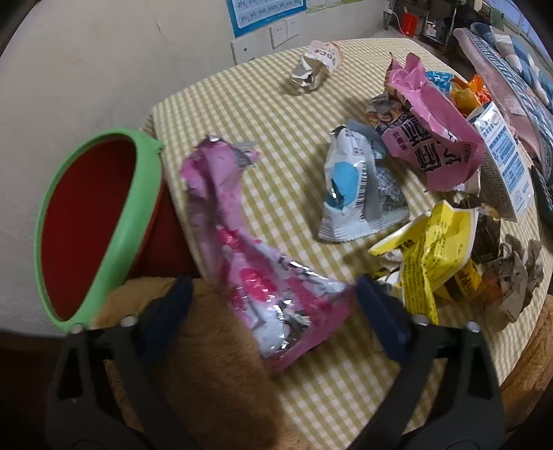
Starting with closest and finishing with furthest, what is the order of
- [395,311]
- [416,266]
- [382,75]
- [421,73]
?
[395,311]
[416,266]
[421,73]
[382,75]

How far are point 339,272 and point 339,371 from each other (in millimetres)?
72

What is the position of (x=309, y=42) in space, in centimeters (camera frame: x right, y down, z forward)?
(15.0, -75.6, 67.9)

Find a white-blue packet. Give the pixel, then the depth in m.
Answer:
(349, 183), 0.128 m

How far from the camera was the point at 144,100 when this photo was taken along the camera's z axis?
348 millimetres

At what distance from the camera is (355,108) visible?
0.645 ft

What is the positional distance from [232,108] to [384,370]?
0.923ft

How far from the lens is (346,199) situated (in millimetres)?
131

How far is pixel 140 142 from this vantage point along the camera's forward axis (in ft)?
0.566

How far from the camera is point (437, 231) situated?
10.0cm

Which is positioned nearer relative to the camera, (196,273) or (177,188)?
(196,273)

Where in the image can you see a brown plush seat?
[207,363]

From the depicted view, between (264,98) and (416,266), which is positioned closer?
(416,266)

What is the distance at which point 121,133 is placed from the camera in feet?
0.614

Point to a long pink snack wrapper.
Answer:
(242, 242)

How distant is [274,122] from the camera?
0.196m

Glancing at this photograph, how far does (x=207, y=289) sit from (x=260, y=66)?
0.281m

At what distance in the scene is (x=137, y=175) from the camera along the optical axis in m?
0.147

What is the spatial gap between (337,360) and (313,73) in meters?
0.264

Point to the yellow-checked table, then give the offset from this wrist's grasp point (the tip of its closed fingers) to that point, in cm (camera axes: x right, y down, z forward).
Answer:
[262, 114], offset (-1.2, -14.1, 7.1)

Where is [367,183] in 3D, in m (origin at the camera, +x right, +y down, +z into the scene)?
(0.063, -0.023, 0.133)
